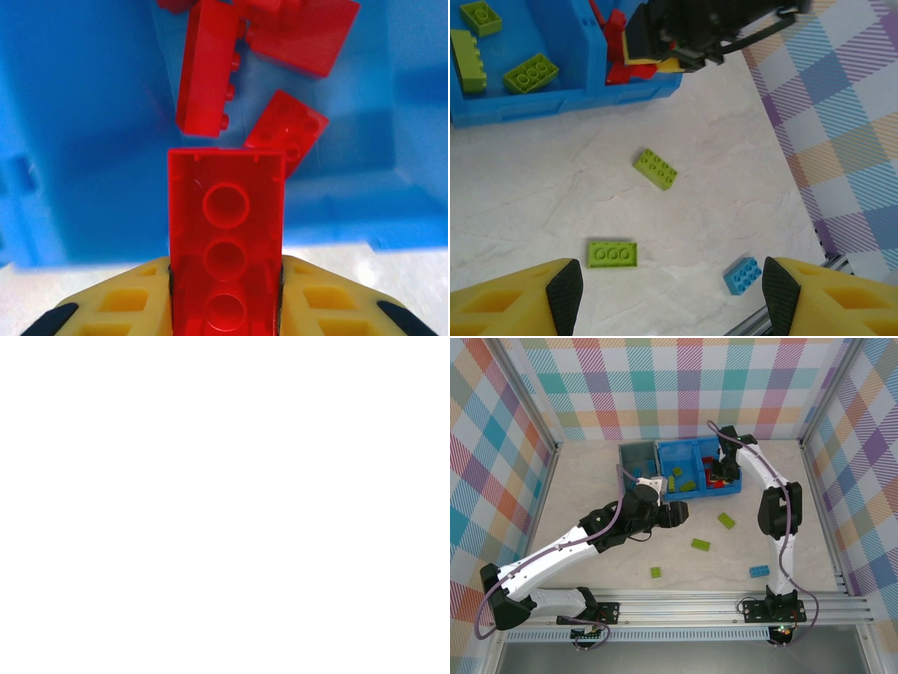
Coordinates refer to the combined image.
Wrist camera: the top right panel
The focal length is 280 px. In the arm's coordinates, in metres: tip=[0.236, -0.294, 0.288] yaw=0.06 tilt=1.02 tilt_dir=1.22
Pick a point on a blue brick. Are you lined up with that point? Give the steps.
Blue brick: at (743, 275)
Going straight down, the gripper lands at: (534, 291)
Offset right in the image ≈ 0.295 m
Offset up in the image ≈ 0.024 m
Image right, in the arm's axes = (cos(yaw), sin(yaw)) = (cos(0.06), sin(0.06)) = (0.998, 0.060)
Image up, in the arm's axes = (-sin(yaw), cos(yaw)) = (-0.060, 0.998)
Move = offset right × image right + offset up × image up = 0.295 × (0.998, 0.060) + 0.024 × (-0.060, 0.998) = (0.293, 0.042) m
Target = tip + move = (0.236, -0.294) + (0.293, 0.042) = (0.529, -0.252) m
Length of the move = √(0.293² + 0.042²) = 0.296 m
Lined up (within 0.02 m)? 0.296 ≥ 0.02, so no
